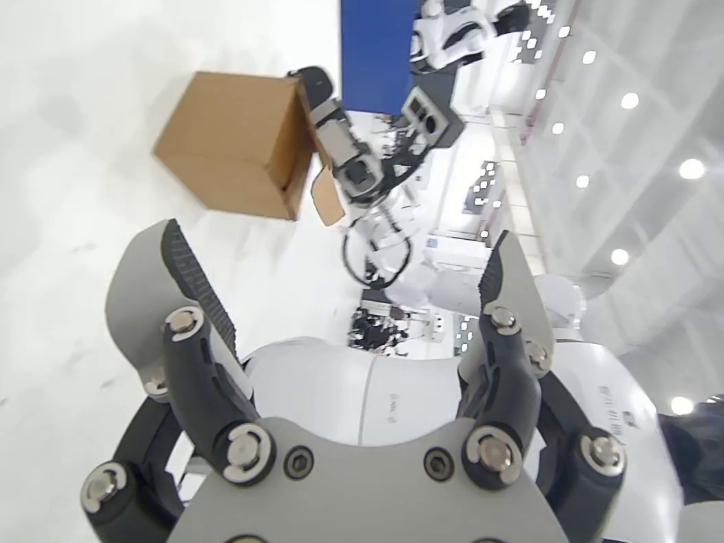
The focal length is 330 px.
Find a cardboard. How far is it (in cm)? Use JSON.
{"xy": [240, 140], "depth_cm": 21.5}
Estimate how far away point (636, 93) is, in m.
5.344
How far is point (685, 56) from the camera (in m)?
4.473
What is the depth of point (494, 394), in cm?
7.2
